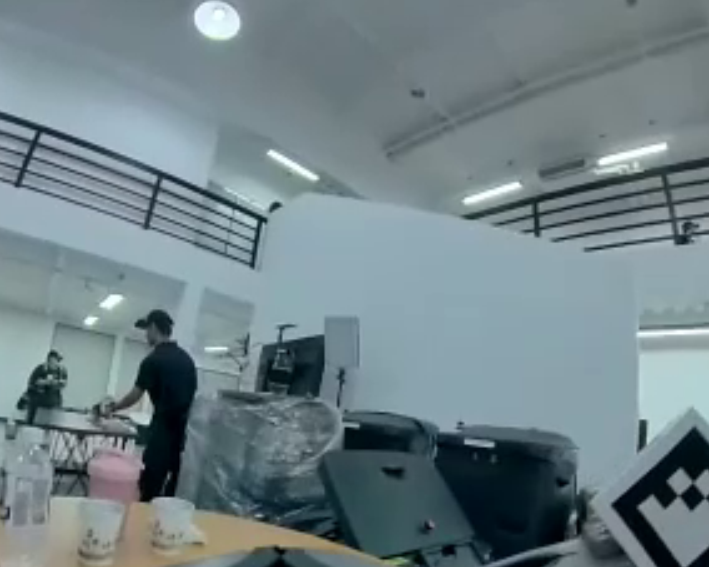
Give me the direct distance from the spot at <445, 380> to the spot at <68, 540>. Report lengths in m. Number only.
2.35
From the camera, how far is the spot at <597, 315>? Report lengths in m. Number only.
2.07
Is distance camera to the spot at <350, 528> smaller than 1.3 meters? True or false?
True.
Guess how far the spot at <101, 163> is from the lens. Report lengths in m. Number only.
3.79
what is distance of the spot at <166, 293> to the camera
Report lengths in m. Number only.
4.63
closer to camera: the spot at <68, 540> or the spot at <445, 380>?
spot at <68, 540>
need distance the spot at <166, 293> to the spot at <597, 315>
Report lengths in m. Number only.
4.66
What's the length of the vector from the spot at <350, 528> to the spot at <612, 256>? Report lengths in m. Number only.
2.21
